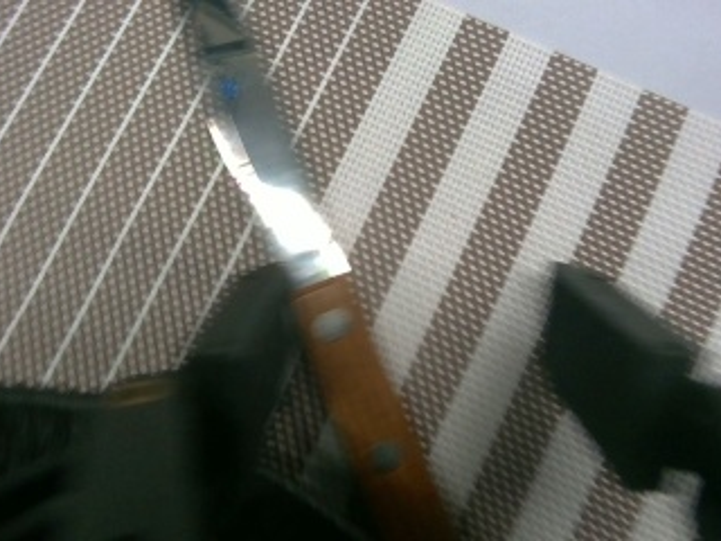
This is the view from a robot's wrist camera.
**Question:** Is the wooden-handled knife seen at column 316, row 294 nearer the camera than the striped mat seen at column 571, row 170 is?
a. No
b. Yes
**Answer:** b

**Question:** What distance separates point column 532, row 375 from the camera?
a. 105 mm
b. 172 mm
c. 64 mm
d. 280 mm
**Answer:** a

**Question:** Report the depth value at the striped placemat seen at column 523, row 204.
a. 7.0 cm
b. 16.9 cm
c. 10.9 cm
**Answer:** c

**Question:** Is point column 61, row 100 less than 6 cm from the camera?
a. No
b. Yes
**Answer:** a

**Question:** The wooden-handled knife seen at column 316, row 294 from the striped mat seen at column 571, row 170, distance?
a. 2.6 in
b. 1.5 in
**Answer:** a

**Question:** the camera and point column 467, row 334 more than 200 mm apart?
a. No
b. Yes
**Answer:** a

